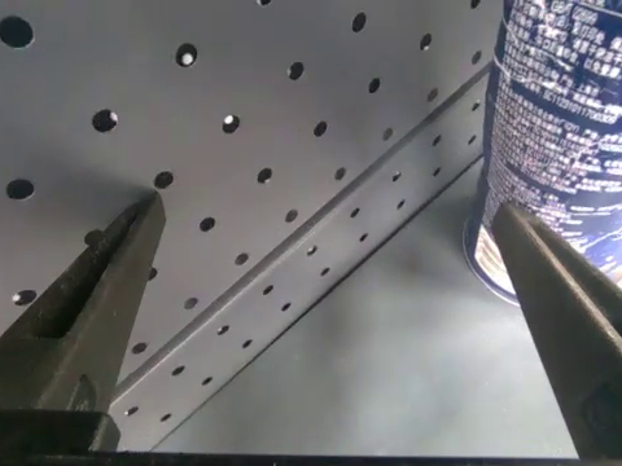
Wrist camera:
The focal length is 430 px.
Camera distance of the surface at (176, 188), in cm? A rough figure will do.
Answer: 11 cm
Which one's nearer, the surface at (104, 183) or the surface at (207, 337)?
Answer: the surface at (104, 183)
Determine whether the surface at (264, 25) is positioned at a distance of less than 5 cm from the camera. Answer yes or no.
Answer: no
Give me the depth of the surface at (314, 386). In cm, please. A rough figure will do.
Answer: 19 cm
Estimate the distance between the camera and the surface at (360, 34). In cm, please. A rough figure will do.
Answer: 12 cm
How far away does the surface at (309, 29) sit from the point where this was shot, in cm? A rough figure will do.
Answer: 11 cm
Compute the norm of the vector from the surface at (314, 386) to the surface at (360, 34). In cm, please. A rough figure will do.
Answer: 14 cm
